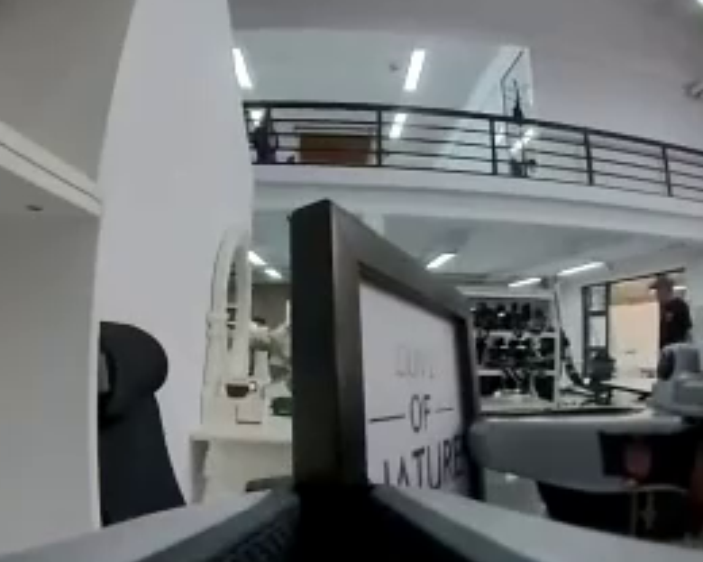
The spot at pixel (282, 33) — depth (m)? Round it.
4.9m
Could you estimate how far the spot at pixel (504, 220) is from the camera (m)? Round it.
4.5m
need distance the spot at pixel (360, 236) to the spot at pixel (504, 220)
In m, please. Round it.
4.7m
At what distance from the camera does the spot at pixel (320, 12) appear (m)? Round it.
4.6m
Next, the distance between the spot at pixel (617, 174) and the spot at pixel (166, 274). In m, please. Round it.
5.6m
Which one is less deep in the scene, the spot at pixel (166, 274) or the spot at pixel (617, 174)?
the spot at pixel (166, 274)
